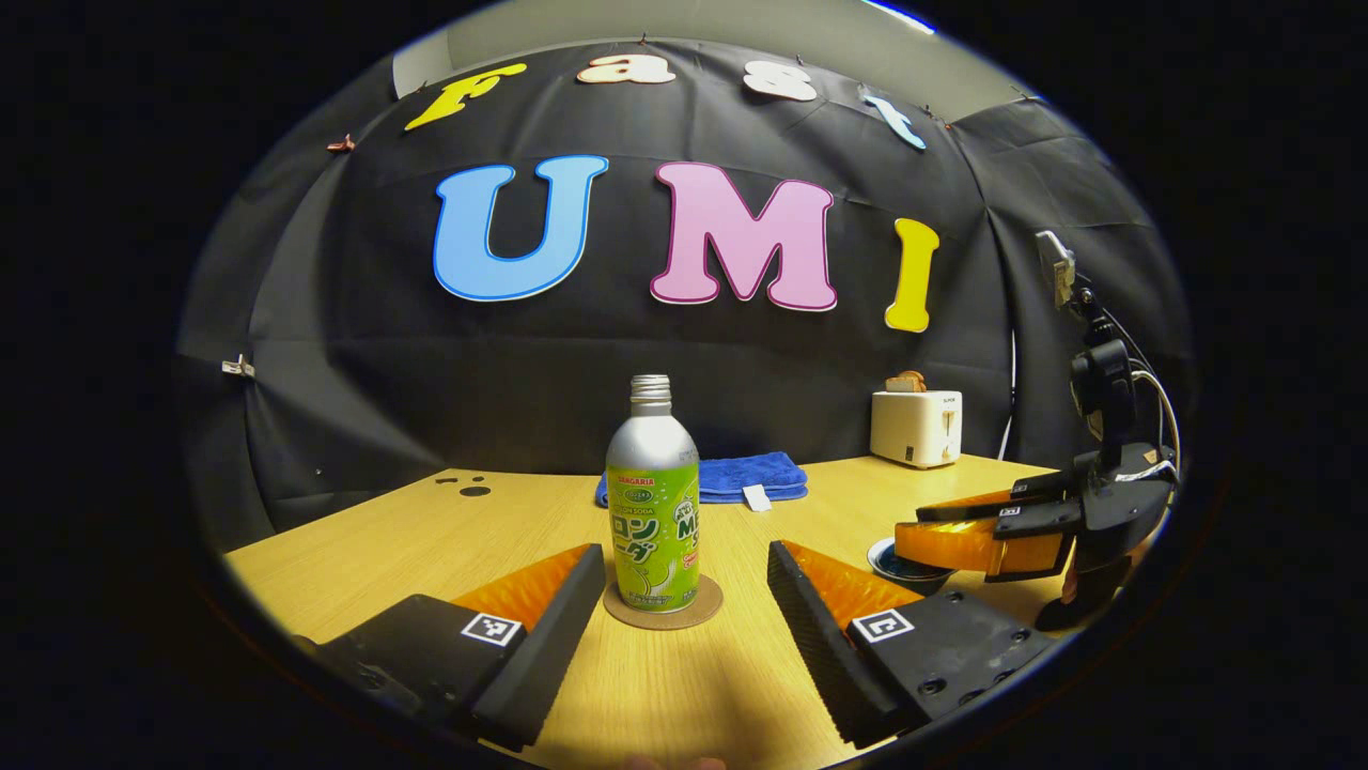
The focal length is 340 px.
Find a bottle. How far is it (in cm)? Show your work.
Pixel: (653, 452)
Edges: (608, 494), (697, 493)
Span in pixels = sqrt((697 - 608)^2 + (494 - 493)^2) = 89 px
Real span: about 5.8 cm
Depth = focal length * real span / span in pixels = 340 * 5.8 / 89 = 22.2 cm
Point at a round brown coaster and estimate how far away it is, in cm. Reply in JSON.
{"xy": [663, 621], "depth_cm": 20.8}
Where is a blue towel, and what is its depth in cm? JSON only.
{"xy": [772, 472], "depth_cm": 55.2}
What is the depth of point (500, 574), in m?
0.26
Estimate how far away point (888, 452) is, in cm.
65.7
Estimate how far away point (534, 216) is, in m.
0.49
